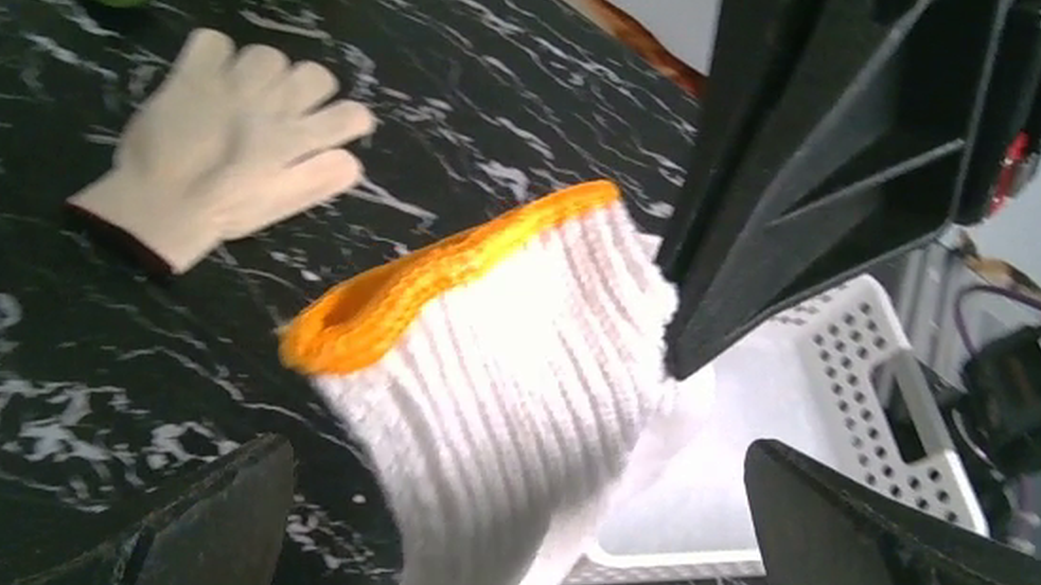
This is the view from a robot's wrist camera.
If this image were shown on a transparent display and viewed from its front, is the cream glove at [224, 148] to the left or right of the hanging glove at [498, 413]?
=> Left.
After a left-right flip of the image, is the hanging glove at [498, 413] to the left or right of the cream glove at [224, 148]?
=> Left.
A robot ignoring depth compares the image sizes of the hanging glove at [498, 413] and the cream glove at [224, 148]. Would it underestimate or overestimate the true size of the hanging glove at [498, 413] relative to the cream glove at [224, 148]?
=> Overestimate.
